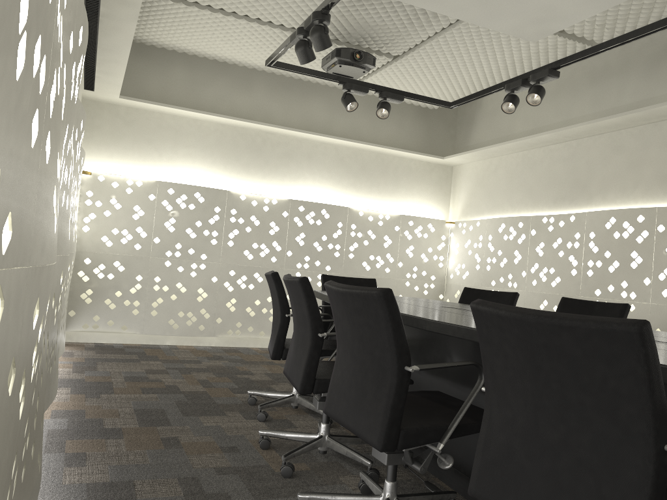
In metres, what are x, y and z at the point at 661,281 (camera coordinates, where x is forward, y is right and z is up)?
(3.80, 2.16, -0.21)

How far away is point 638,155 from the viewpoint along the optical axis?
4.14m

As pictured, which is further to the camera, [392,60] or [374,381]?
[392,60]

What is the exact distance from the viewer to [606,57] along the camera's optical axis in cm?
449

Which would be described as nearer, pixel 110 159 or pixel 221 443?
pixel 221 443

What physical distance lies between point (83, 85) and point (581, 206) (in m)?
3.99

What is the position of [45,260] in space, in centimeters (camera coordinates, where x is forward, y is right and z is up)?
(94, -47, -2)

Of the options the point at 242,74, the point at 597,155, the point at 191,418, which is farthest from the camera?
the point at 242,74

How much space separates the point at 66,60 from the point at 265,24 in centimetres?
312

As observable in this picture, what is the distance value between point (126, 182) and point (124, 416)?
2.57 metres

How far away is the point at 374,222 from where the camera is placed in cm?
573

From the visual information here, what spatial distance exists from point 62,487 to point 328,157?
4.22 m

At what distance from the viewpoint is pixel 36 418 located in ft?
4.73

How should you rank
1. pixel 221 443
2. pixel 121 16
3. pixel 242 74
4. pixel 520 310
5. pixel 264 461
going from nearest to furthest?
pixel 520 310 → pixel 264 461 → pixel 221 443 → pixel 121 16 → pixel 242 74

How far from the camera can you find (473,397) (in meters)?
1.65

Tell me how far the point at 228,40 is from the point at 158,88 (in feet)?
3.01

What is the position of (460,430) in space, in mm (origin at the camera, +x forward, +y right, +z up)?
(1666, 365, -519)

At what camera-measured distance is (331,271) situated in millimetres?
5551

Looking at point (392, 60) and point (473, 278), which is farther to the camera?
point (473, 278)

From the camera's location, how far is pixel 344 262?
5.59 metres

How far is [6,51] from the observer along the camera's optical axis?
497 millimetres

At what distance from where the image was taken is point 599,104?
14.8ft

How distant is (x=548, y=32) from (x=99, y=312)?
3860 millimetres
